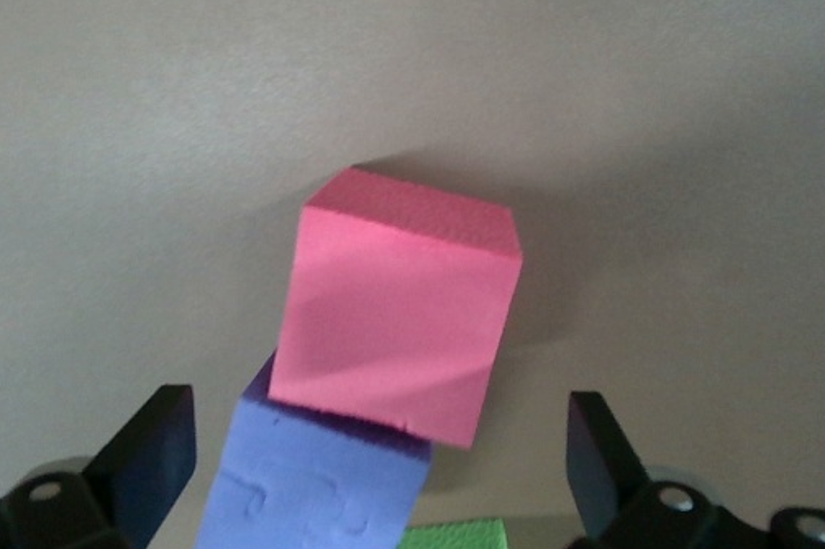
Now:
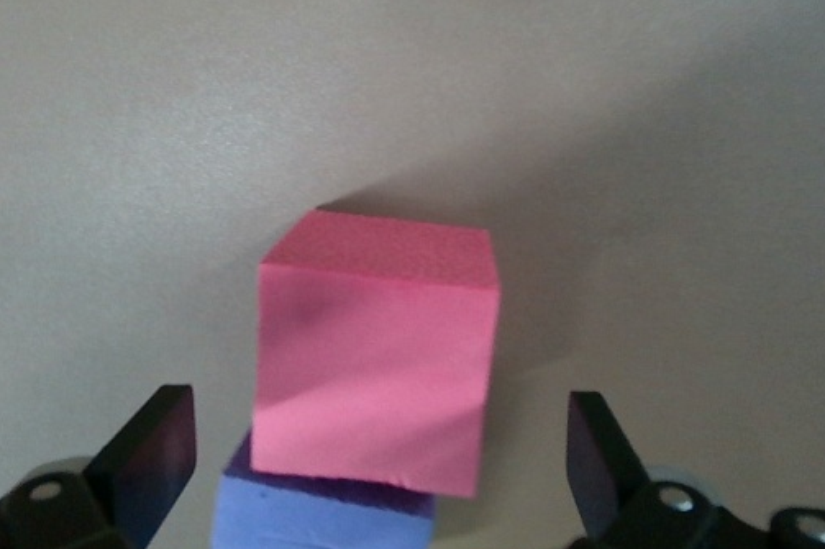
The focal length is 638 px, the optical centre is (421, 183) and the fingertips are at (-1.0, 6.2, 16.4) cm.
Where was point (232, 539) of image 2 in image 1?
[240, 459]
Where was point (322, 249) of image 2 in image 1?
[360, 202]
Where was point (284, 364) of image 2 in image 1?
[313, 302]
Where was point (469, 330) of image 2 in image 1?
[490, 293]
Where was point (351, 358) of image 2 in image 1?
[376, 304]
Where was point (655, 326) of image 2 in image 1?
[655, 320]
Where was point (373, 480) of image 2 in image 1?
[379, 421]
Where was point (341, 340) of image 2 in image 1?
[370, 286]
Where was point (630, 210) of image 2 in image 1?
[646, 209]
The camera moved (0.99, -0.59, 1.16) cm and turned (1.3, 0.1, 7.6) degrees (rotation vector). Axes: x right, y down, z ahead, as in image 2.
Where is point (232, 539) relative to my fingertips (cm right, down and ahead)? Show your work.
Same point in image 1: (240, 459)
Lens distortion: small
With the camera's turn undone = (240, 459) rotated by (-1.3, -0.1, -7.6) degrees = (276, 498)
Shift in x = 276 − 232 = 44 px
Pixels from centre = 276 − 421 = -145 px
Depth = (focal length × move right − pixels from centre × move ahead) / shift = (638 × 0.99 − (-145) × 1.16) / 44 = (631.62 − (-168.2)) / 44 = 799.82 / 44 = 18.2 cm
Right of the camera ≈ -5.5 cm
Down from the camera ≈ 10.3 cm
Offset = (right, down, depth) − fingertips = (-5.5, 10.3, 18.2) − (-1.0, 6.2, 16.4) = (-4.5, 4.1, 1.8) cm
If I closed now, would that point be between the fingertips? no
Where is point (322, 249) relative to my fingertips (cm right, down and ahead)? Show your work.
Same point in image 1: (360, 202)
Lens distortion: small
With the camera's turn undone = (360, 202) rotated by (-1.3, -0.1, -7.6) degrees = (363, 224)
Shift in x = 363 − 322 = 41 px
Pixels from centre = 363 − 421 = -58 px
Depth = (focal length × move right − pixels from centre × move ahead) / shift = (638 × 0.99 − (-58) × 1.16) / 41 = (631.62 − (-67.28)) / 41 = 698.9 / 41 = 17.0 cm
Right of the camera = (x − centre x) × depth / focal length = (322 − 421) × 17.0 / 638 = -2.6 cm
Down from the camera = (y − centre y) × depth / focal length = (249 − 183) × 17.0 / 638 = 1.8 cm
Offset = (right, down, depth) − fingertips = (-2.6, 1.8, 17.0) − (-1.0, 6.2, 16.4) = (-1.6, -4.4, 0.6) cm
If I closed now, would that point be between the fingertips? no
